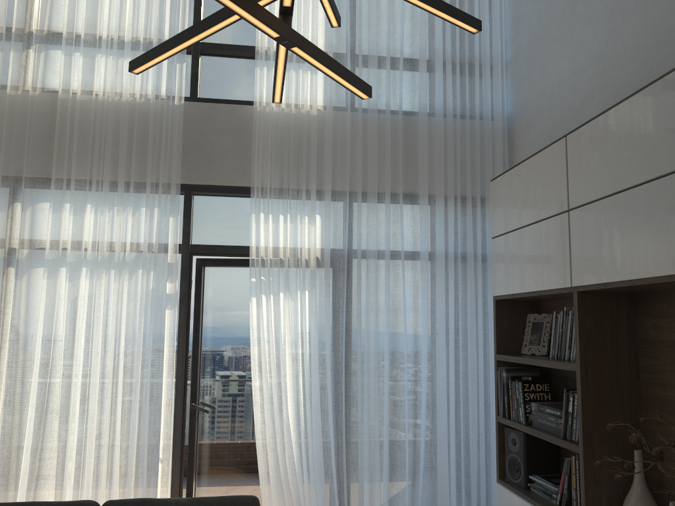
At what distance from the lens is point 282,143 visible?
4259 millimetres

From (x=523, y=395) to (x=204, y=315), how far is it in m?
2.33

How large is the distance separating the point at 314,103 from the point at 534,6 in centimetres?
171

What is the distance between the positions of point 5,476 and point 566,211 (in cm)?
366

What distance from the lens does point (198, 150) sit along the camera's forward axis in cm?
424

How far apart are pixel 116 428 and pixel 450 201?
9.05 feet

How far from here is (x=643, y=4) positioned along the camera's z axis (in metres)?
2.96

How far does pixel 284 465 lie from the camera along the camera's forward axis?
12.1ft

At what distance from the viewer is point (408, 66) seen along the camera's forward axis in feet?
14.9

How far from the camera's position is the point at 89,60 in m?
4.02

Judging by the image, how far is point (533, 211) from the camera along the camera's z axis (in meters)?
3.34

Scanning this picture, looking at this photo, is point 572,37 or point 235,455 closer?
point 572,37

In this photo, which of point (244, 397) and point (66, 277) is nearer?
point (66, 277)

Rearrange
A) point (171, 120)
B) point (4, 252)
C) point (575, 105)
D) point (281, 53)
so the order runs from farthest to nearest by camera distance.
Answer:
point (171, 120) > point (4, 252) > point (575, 105) > point (281, 53)

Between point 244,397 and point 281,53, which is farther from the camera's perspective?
point 244,397

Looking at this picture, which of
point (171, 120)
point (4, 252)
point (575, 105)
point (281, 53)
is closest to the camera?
point (281, 53)

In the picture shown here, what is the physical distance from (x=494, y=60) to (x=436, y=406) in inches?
104

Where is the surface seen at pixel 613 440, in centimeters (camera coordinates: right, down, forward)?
(134, 91, 283)

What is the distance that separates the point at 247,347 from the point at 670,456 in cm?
278

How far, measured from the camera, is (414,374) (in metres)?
4.18

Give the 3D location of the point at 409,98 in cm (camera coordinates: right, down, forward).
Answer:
(56, -119, 450)

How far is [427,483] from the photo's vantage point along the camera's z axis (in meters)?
4.12

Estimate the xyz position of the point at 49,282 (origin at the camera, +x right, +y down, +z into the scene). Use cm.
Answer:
(-188, 20, 382)
